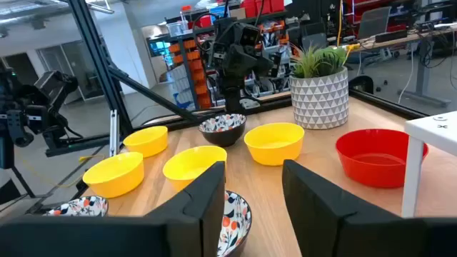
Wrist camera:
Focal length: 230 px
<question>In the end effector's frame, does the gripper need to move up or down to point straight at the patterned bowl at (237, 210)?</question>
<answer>It's down.</answer>
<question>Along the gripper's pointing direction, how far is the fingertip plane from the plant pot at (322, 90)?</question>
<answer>40.5 cm or so.</answer>
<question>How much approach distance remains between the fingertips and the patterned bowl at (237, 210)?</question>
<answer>14.1 cm or so.</answer>
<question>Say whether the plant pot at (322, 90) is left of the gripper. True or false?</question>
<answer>false</answer>
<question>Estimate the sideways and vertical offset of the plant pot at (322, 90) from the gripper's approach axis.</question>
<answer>It's 19.0 cm right and 4.0 cm down in the gripper's frame.</answer>
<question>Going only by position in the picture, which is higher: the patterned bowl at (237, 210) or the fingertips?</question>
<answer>The fingertips are higher in the picture.</answer>
